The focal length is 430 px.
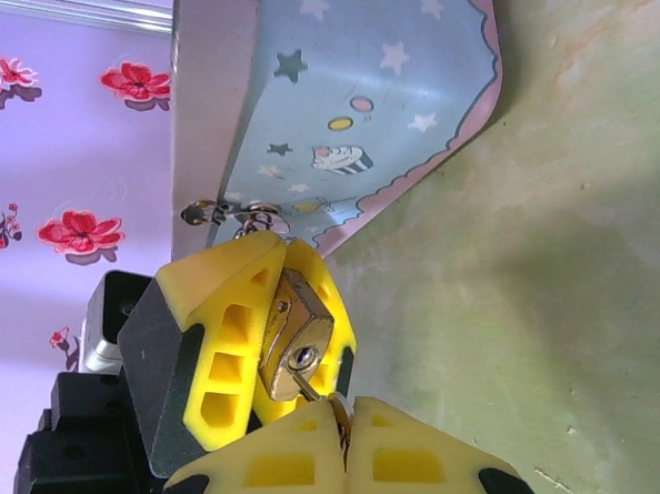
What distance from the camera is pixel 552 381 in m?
0.10

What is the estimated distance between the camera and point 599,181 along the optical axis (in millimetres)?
89

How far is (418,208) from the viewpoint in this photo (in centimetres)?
15.6

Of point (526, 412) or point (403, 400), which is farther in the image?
point (403, 400)

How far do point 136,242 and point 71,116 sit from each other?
231 mm

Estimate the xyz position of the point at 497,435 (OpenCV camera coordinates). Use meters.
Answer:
(0.046, 0.052, 0.117)

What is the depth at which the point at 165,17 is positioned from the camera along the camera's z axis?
761mm

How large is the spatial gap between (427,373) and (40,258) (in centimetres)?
69.0

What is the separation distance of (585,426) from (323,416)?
0.06 meters

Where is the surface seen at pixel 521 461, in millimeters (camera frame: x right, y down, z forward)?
(49, 55, 108)

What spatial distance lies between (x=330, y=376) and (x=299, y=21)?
103 millimetres

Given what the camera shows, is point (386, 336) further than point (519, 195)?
Yes

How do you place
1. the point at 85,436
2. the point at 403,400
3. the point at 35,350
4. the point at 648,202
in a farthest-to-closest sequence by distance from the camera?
the point at 35,350
the point at 403,400
the point at 85,436
the point at 648,202

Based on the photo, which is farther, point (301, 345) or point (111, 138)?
point (111, 138)

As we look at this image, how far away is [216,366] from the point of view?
11.8 cm

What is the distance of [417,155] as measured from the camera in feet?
0.41

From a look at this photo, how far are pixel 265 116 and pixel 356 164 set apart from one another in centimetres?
3.4

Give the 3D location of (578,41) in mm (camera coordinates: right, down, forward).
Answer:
(54, -45, 94)

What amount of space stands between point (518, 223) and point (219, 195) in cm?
9.2

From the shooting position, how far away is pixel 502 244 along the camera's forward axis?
0.12 m

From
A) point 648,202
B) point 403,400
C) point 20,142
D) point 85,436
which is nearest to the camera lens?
point 648,202

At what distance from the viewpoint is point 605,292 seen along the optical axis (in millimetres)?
87

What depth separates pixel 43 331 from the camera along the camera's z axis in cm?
63.7
